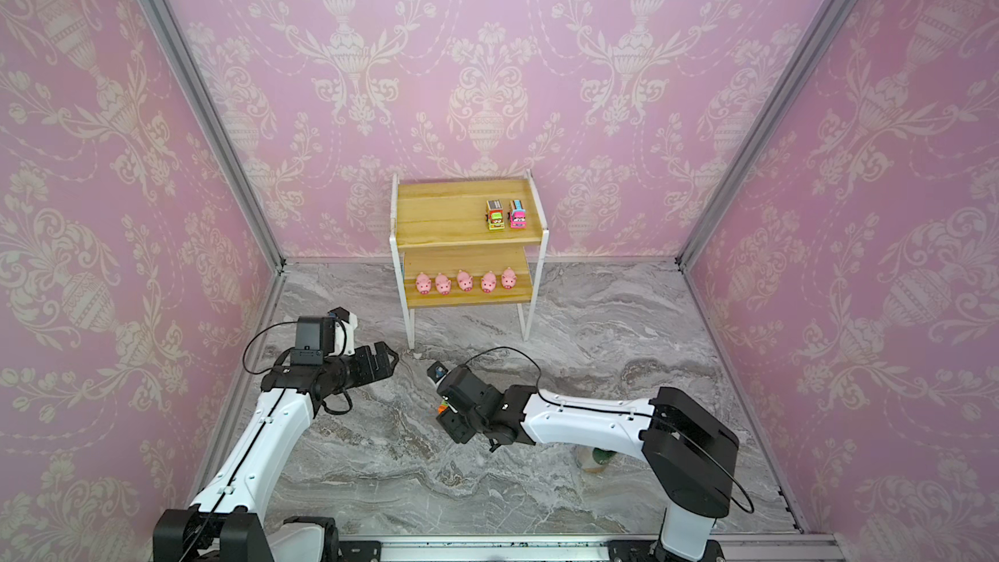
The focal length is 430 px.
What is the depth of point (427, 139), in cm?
98.7
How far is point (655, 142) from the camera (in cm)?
98.9
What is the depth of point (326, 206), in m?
1.129
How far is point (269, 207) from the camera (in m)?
1.140
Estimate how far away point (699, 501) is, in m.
0.478
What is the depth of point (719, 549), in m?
0.764
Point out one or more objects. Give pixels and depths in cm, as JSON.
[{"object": "green truck with grille", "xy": [494, 215], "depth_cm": 81.0}, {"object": "pink blue toy truck", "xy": [517, 217], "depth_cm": 81.0}, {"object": "wooden two-tier shelf white frame", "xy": [463, 240], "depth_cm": 81.2}]
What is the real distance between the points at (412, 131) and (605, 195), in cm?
51.7
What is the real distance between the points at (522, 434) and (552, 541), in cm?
31.6
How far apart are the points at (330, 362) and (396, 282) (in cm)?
23.0
